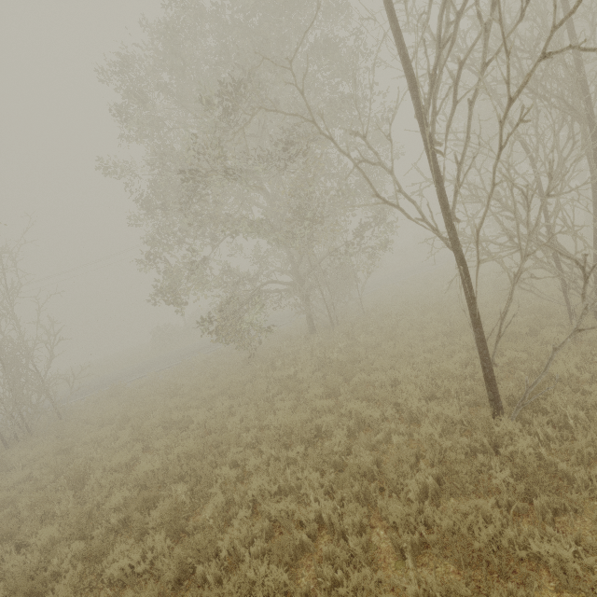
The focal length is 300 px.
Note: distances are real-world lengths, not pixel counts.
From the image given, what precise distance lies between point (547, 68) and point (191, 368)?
19211 millimetres

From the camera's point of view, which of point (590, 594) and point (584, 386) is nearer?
point (590, 594)

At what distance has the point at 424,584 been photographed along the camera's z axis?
3.25 metres

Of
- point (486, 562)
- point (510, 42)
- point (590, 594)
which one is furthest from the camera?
point (510, 42)

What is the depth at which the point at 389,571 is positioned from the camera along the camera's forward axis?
149 inches

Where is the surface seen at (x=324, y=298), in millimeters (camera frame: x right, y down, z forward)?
(1312, 24, 15266)

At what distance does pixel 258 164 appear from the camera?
8852 mm

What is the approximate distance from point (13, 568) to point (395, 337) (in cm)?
1150

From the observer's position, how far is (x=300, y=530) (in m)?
4.41

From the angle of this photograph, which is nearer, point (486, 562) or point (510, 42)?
point (486, 562)

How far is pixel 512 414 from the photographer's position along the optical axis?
17.0 ft

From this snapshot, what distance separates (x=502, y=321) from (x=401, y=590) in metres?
4.10

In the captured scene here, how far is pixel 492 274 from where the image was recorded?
1562 centimetres

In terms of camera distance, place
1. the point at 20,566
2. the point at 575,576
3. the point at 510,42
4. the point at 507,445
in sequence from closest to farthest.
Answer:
the point at 575,576 → the point at 507,445 → the point at 20,566 → the point at 510,42

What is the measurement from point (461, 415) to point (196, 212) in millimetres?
10661

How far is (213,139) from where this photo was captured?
28.9 ft

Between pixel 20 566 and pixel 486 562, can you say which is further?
pixel 20 566

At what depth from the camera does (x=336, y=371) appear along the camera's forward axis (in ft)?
32.7

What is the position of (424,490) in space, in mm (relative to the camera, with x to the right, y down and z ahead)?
(1944, 2948, 4590)

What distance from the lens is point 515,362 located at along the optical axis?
7.12m

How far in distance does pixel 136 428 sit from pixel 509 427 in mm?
10957

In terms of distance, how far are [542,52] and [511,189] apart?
4.20 metres

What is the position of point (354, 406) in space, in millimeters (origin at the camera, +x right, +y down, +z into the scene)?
(1270, 2465, 6828)
